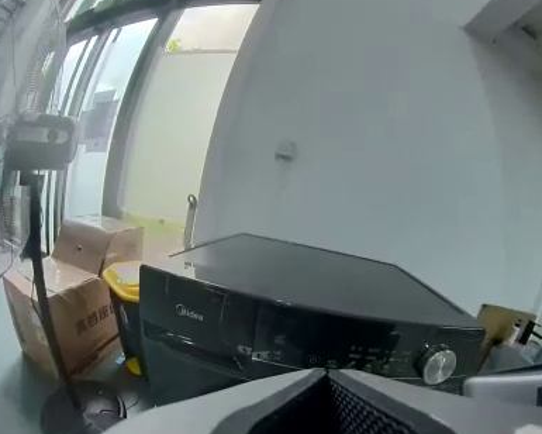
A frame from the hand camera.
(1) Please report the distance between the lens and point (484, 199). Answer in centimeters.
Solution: Looks like 79.9 centimeters.
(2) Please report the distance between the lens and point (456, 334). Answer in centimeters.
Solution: Looks like 20.5 centimeters.
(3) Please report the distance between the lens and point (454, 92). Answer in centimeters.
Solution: Looks like 84.9 centimeters.
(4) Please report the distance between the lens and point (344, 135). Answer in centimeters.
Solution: Looks like 94.8 centimeters.
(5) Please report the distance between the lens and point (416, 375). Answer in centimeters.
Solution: Looks like 20.7 centimeters.
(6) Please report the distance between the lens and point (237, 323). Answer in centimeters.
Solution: Looks like 26.3 centimeters.
